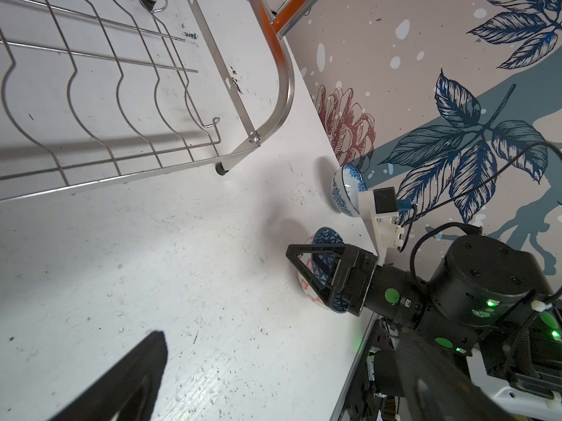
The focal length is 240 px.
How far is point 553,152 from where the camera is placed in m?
0.447

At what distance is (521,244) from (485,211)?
91 millimetres

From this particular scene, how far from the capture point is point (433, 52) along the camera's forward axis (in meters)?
0.507

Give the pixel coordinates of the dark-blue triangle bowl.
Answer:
(324, 236)

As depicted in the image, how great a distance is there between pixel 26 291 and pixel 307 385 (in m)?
0.314

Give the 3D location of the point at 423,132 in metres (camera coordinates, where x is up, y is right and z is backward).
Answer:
(0.174, 0.339, -0.559)

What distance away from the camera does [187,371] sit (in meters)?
0.223

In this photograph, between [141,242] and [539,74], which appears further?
[539,74]

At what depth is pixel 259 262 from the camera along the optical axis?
0.325m

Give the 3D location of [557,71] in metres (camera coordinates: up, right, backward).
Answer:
(0.232, 0.493, -0.415)

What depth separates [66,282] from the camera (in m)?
0.180

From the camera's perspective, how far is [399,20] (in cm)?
52.7

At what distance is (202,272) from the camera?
262 mm

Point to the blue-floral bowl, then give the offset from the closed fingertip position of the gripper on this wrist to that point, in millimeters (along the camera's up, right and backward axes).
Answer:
(344, 194), offset (80, 125, -372)

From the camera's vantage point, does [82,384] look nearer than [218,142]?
Yes

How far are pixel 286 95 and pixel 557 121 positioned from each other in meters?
0.547

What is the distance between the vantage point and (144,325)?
0.209 m

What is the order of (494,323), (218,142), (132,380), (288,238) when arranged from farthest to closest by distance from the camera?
(288,238) → (218,142) → (494,323) → (132,380)

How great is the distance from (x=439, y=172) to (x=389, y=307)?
1.428 feet
